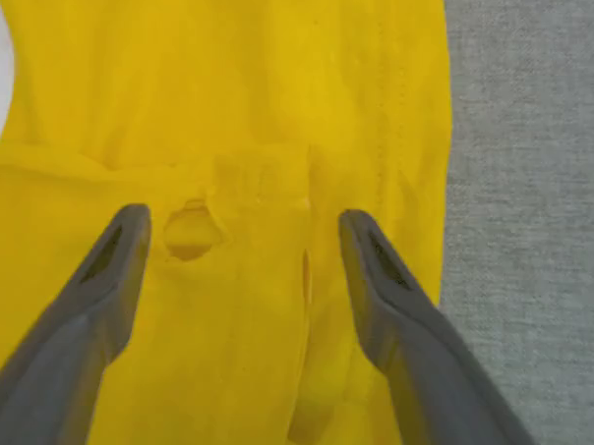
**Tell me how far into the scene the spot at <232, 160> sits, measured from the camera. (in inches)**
4.9

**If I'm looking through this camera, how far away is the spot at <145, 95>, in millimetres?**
134

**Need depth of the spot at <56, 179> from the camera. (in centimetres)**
12.7

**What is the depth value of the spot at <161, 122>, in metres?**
0.133

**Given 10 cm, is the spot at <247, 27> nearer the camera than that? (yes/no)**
No.

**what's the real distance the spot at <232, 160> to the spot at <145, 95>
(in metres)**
0.036

